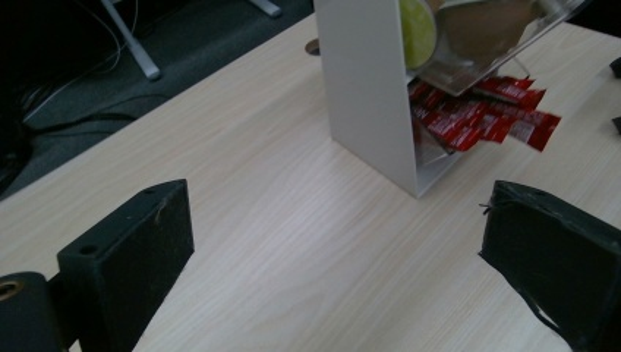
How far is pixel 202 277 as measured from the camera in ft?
0.999

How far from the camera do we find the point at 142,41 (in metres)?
1.830

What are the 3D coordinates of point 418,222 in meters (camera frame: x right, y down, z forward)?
(0.104, 0.044, 0.307)

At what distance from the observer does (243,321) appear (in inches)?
10.87

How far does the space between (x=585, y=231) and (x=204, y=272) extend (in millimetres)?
301

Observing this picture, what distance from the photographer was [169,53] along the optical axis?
1.715m

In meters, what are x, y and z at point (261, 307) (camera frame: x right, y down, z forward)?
(-0.044, 0.116, 0.281)

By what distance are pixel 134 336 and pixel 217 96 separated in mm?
433

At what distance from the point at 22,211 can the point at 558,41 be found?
0.728m

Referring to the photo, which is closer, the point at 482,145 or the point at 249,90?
the point at 482,145

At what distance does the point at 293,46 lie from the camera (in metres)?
0.509

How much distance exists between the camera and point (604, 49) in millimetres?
410

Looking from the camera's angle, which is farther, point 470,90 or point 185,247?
point 470,90

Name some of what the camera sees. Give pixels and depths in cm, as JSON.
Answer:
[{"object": "dispenser", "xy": [366, 81], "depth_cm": 26.6}]

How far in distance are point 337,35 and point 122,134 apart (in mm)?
342

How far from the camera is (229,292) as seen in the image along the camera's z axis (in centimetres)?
29.3

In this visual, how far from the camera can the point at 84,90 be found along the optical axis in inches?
63.94

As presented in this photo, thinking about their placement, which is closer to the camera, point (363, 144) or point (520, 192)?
point (520, 192)
